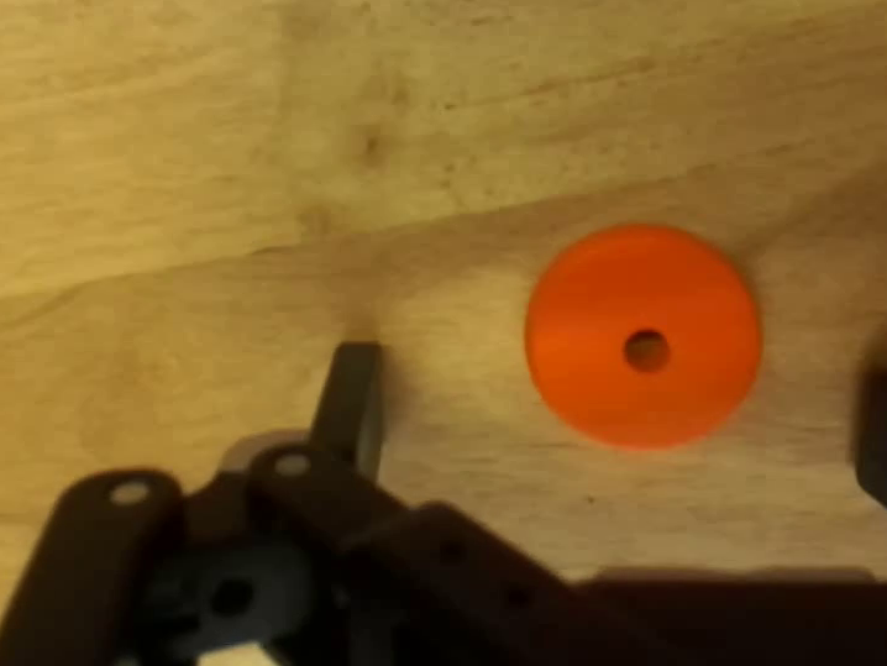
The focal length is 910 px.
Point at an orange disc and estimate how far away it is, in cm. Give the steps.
Position in the image: (604, 313)
Edges: (524, 337), (762, 337)
Span in the image = 762 - 524 = 238 px
True span ≈ 3.6 cm
Distance = focal length × true span / span in the image = 910 × 3.6 / 238 = 13.8 cm
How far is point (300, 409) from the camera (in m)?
0.159
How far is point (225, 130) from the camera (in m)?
0.149
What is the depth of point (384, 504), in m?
0.105
